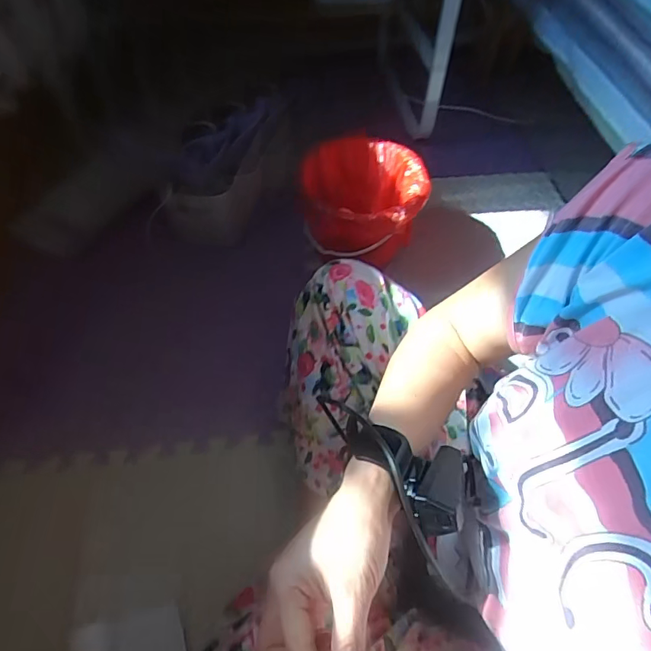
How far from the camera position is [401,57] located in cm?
111.9

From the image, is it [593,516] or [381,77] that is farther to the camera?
[381,77]

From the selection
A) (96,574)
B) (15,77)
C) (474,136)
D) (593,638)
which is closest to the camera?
(593,638)

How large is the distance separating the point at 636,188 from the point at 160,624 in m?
0.617

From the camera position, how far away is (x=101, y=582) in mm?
554

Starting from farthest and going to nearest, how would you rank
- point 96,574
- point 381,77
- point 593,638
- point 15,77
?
point 381,77 → point 15,77 → point 96,574 → point 593,638

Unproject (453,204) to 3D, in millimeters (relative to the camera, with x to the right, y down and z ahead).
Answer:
(249, -237, 916)

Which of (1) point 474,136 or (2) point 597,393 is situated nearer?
(2) point 597,393

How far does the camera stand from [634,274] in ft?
0.839

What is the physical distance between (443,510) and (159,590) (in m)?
0.413

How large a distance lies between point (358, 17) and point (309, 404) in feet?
2.463

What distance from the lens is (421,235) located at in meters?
0.877

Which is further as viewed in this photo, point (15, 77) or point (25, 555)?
point (15, 77)

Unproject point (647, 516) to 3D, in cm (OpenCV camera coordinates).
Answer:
(16.3, 9.7, 23.7)

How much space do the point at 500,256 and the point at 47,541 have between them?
2.715ft

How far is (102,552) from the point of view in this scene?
0.569 meters

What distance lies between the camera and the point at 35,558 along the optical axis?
0.556 meters

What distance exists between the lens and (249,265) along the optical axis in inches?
34.64

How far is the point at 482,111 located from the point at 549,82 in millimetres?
152

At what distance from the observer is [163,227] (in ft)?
2.625

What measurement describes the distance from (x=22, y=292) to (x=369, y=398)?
0.589m

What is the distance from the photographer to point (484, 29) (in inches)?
39.97

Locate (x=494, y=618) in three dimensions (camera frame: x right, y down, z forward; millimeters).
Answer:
(125, 217, 348)
